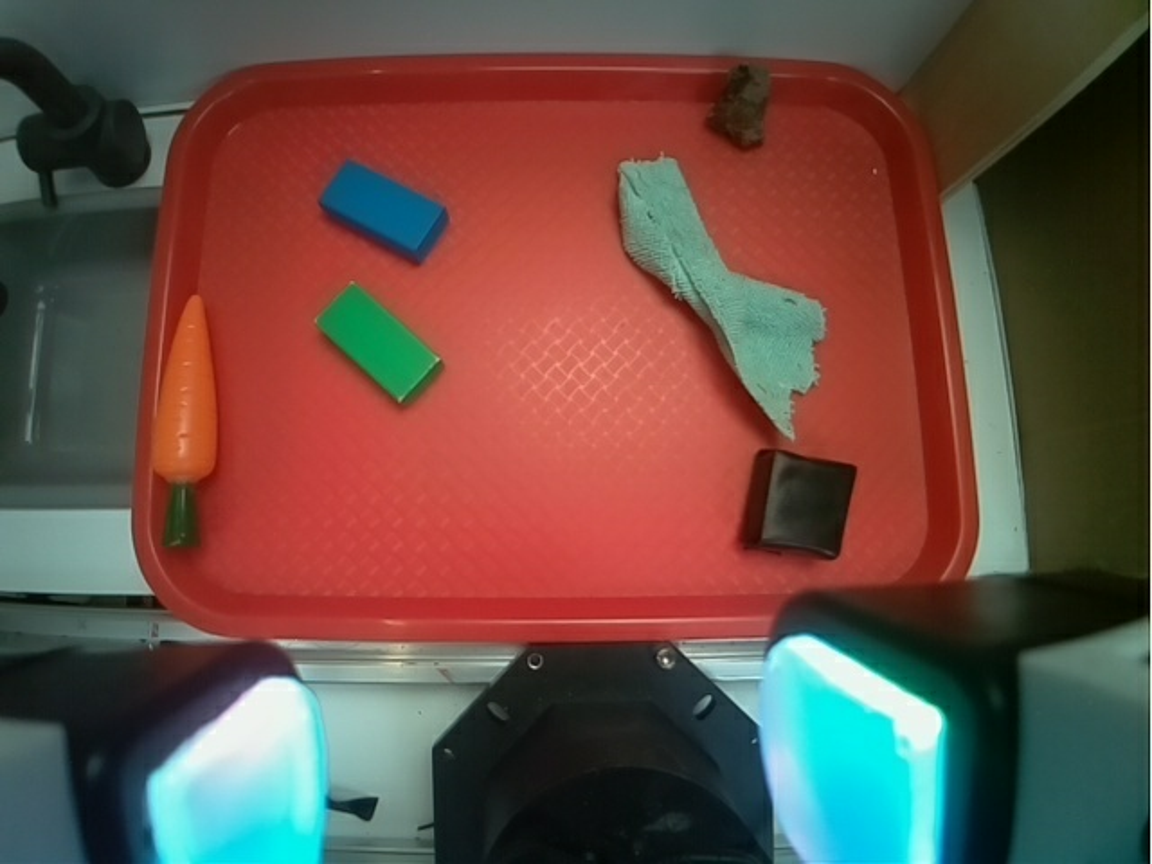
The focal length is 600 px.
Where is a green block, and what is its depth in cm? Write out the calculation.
Position in the image: (380, 342)
Edge pixels: (333, 302), (424, 385)
Span in pixels = √((424 − 333)² + (385 − 302)²) = 123 px
Actual span ≈ 6.2 cm
Depth = focal length × actual span / span in pixels = 600 × 6.2 / 123 = 30.2 cm
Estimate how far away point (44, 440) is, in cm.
30.5
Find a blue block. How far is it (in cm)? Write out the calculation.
Position in the image: (384, 209)
Edge pixels: (331, 180), (438, 239)
Span in pixels = √((438 − 331)² + (239 − 180)²) = 122 px
Actual span ≈ 6.4 cm
Depth = focal length × actual span / span in pixels = 600 × 6.4 / 122 = 31.5 cm
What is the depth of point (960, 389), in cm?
28.7
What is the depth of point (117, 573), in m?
0.297
